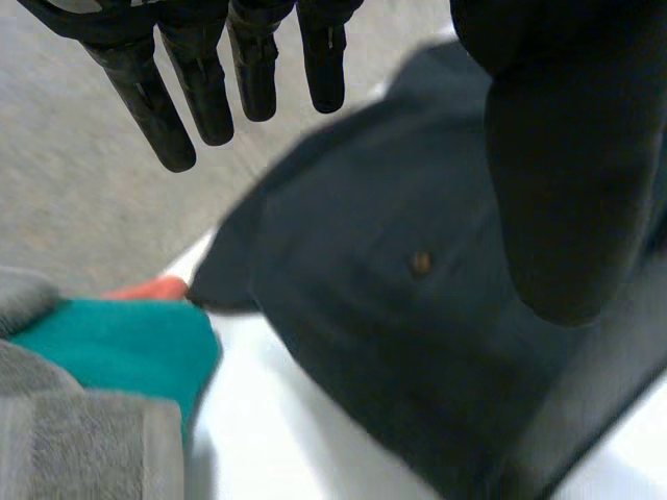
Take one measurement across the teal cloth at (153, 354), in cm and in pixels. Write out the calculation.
Actual size: about 12.7 cm
Opposite edges: (60, 304), (206, 382)
Apparent size = sqrt((206 - 60)^2 + (382 - 304)^2) = 166 px
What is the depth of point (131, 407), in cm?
20.8
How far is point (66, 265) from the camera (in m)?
0.590
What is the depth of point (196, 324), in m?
0.316
